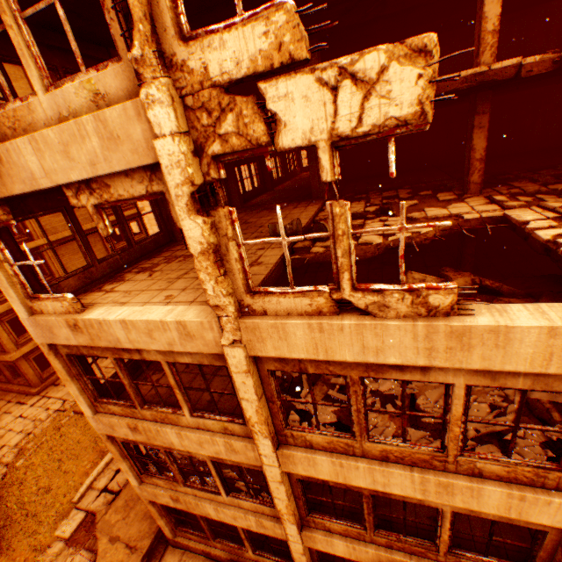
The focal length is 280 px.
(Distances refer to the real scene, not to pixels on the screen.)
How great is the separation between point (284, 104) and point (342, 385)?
5618mm

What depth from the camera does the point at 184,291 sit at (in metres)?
5.82

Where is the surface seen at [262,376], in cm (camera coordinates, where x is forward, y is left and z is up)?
(484, 31, -164)

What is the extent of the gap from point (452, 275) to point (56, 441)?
2024 centimetres

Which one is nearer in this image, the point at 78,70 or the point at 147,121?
the point at 147,121

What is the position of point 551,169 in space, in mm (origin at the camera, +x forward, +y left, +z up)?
(10094, -9699, 4022)

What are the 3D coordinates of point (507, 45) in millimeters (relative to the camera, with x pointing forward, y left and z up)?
(12414, -10028, 10416)

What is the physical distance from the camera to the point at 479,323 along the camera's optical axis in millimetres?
3211

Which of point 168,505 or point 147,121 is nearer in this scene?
point 147,121

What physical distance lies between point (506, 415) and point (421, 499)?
7.03ft

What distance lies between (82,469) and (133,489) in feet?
11.6

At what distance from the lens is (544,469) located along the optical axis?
4.04 metres

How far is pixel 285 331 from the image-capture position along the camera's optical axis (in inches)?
161

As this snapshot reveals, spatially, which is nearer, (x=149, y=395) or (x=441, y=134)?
(x=149, y=395)

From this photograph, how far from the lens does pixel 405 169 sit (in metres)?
15.7

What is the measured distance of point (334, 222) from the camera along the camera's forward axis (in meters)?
3.30

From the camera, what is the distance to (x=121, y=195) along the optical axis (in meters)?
4.02

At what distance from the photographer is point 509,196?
26.8 ft

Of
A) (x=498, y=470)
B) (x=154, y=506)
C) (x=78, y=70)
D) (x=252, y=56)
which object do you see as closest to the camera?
(x=252, y=56)

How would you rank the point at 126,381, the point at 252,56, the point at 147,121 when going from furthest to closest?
1. the point at 126,381
2. the point at 147,121
3. the point at 252,56

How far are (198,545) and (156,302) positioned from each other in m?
9.23

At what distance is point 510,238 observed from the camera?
12.3 metres

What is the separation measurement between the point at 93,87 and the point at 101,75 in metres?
0.19
